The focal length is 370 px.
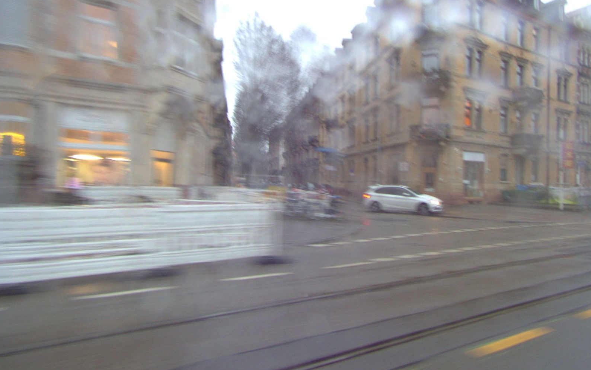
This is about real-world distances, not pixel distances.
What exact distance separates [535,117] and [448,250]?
3014cm

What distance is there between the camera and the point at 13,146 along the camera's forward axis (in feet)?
34.7

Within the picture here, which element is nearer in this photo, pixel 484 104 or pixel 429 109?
pixel 484 104

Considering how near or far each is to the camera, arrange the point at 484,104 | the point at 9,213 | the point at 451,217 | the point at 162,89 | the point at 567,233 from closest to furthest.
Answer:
the point at 9,213, the point at 567,233, the point at 162,89, the point at 451,217, the point at 484,104

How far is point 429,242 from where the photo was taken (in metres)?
9.81

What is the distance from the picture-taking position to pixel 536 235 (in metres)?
11.4

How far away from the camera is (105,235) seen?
20.7ft

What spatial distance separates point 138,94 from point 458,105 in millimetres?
21348

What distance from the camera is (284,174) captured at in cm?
1601

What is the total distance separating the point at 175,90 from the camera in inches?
608

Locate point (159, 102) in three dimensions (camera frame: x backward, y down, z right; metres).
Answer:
(-15.13, -3.30, -5.65)

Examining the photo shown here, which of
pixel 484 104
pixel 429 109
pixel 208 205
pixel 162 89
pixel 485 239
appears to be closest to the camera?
pixel 208 205

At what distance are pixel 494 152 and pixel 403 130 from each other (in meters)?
7.87

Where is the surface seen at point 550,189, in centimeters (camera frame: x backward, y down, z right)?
(-2748, 30, 1893)

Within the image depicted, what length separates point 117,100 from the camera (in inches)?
581

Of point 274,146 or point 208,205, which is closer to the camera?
point 208,205

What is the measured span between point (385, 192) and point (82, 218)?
17794 mm

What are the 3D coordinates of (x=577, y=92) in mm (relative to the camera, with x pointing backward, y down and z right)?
(-36273, -8761, 27749)

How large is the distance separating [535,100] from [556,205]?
10.5 metres

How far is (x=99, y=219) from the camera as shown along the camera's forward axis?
5617mm

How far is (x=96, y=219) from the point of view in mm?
5585

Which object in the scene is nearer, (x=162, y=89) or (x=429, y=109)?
(x=162, y=89)

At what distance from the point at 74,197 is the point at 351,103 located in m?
35.9
